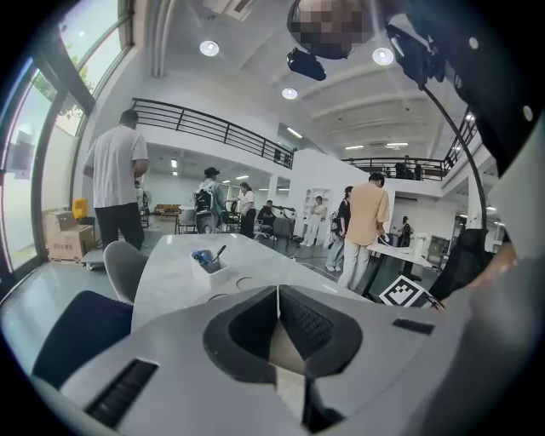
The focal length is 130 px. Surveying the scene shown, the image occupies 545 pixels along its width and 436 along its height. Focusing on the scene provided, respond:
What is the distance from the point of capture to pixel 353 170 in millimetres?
3205

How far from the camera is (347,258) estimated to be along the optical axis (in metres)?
1.42

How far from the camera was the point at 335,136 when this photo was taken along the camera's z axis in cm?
611.6

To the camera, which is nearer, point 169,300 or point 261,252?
point 169,300

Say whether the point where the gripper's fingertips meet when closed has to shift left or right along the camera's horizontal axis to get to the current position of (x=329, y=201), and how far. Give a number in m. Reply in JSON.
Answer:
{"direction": "right", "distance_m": 1.736}

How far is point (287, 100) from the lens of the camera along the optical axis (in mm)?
4457

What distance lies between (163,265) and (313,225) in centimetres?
358.3

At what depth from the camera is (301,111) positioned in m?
4.96

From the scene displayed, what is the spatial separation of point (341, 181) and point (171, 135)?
16.322ft

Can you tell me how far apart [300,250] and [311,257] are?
0.43 metres

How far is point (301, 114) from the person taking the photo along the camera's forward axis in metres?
5.04

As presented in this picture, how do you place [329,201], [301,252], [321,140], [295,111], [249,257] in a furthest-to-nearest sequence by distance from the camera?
[321,140] > [295,111] > [329,201] > [301,252] > [249,257]

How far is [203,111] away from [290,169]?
4141 mm

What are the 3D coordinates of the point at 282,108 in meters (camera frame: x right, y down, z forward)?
(0.392, -4.800, 4.469)

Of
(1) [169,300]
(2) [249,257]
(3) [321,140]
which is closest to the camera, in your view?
(1) [169,300]

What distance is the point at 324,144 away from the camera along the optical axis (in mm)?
6382

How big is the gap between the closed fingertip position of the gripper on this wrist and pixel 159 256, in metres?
0.67

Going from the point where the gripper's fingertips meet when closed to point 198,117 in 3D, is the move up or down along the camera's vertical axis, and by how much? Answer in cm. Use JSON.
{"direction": "up", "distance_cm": 317.9}

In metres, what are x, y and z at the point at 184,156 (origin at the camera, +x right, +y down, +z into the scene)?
(-3.148, -2.263, 3.727)

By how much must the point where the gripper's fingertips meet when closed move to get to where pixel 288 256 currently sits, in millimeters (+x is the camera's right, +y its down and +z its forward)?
(309, 725, 2509)

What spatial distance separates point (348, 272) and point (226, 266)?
1557 millimetres

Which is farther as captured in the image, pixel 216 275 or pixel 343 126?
pixel 343 126

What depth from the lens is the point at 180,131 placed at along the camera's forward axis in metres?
2.63

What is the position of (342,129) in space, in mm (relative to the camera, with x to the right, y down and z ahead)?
(3587, -4701, 5299)

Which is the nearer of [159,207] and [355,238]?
[355,238]

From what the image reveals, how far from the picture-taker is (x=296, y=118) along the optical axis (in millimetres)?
4989

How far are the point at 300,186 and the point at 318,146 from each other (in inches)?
135.79
